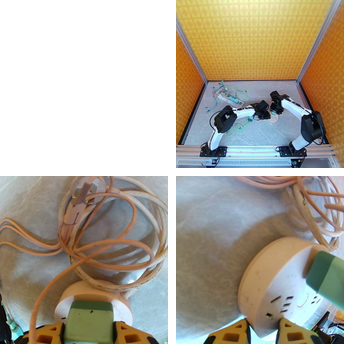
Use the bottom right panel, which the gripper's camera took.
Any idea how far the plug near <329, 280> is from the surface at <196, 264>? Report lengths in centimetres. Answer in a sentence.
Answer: A string stretched from the plug near <329, 280> to the surface at <196, 264> would measure 8.0 centimetres.
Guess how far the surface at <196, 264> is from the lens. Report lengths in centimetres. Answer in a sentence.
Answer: In camera coordinates, the surface at <196, 264> has a depth of 6.1 centimetres.
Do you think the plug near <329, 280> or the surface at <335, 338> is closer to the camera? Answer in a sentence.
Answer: The plug near <329, 280> and the surface at <335, 338> differ in depth, and the closer of them is the plug near <329, 280>.
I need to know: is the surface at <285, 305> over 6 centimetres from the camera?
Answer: yes
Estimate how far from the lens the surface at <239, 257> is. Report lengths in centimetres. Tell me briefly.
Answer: The surface at <239, 257> sits 7.6 centimetres from the camera.
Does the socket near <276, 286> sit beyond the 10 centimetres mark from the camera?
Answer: no
